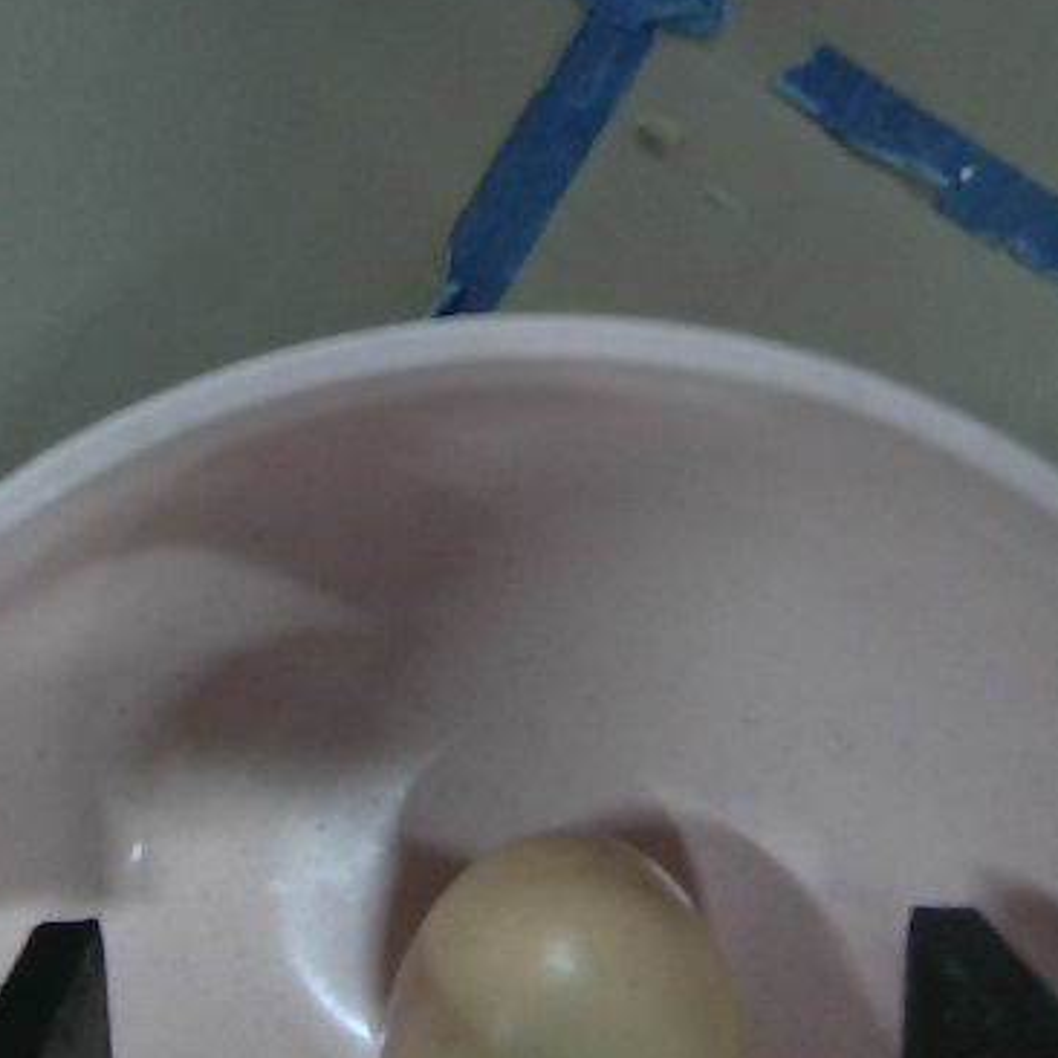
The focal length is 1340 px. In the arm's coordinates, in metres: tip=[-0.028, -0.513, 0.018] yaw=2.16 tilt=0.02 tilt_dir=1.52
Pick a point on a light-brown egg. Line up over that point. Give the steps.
Light-brown egg: at (559, 1004)
Spot straight below the gripper: (496, 952)
Gap right in the image ≈ 0.006 m
Gap up in the image ≈ 0.001 m
Image right, in the arm's axes = (cos(yaw), sin(yaw)) = (cos(2.16), sin(2.16)) = (-0.556, 0.831)
Image up, in the arm's axes = (-sin(yaw), cos(yaw)) = (-0.831, -0.556)
Move = gap right × image right + gap up × image up = 0.006 × (-0.556, 0.831) + 0.001 × (-0.831, -0.556) = (-0.004, 0.004) m
New position = tip + move = (-0.028, -0.513) + (-0.004, 0.004) = (-0.032, -0.509) m
Distance to move = √((-0.004)² + 0.004²) = 0.006 m
Already lined up (within 0.02 m)? 0.006 < 0.02, so yes
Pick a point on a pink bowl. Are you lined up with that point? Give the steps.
Pink bowl: at (330, 527)
Spot straight below the gripper: (496, 952)
Gap right in the image ≈ -0.019 m
Gap up in the image ≈ 0.052 m
Image right, in the arm's axes = (cos(yaw), sin(yaw)) = (cos(2.16), sin(2.16)) = (-0.556, 0.831)
Image up, in the arm's axes = (-sin(yaw), cos(yaw)) = (-0.831, -0.556)
Move = gap right × image right + gap up × image up = -0.019 × (-0.556, 0.831) + 0.052 × (-0.831, -0.556) = (-0.033, -0.045) m
New position = tip + move = (-0.028, -0.513) + (-0.033, -0.045) = (-0.061, -0.558) m
Distance to move = √((-0.033)² + (-0.045)²) = 0.056 m
Lined up (within 0.02 m)? 0.056 ≥ 0.02, so no
